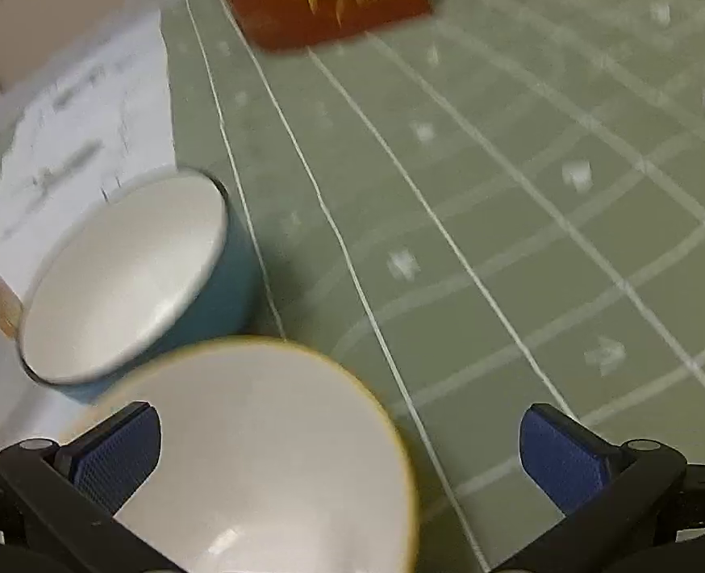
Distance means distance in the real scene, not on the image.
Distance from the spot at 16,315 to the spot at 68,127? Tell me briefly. The distance is about 0.428 m.
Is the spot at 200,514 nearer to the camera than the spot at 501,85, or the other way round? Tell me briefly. The spot at 200,514, by the look of it.
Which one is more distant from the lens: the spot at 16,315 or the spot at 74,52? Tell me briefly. Farther: the spot at 74,52
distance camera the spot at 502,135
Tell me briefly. About 0.324 m.
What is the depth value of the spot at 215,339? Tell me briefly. Around 0.271 m.
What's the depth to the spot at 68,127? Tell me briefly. Around 0.708 m.
